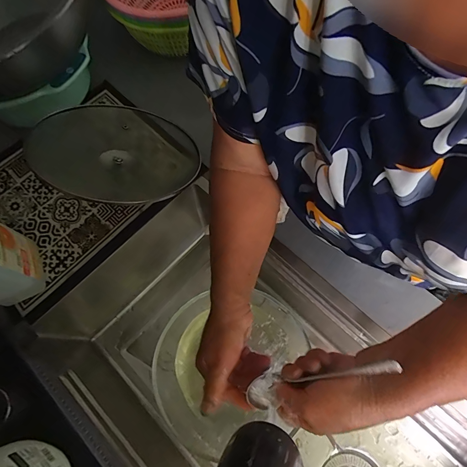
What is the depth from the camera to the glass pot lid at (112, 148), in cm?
51.3
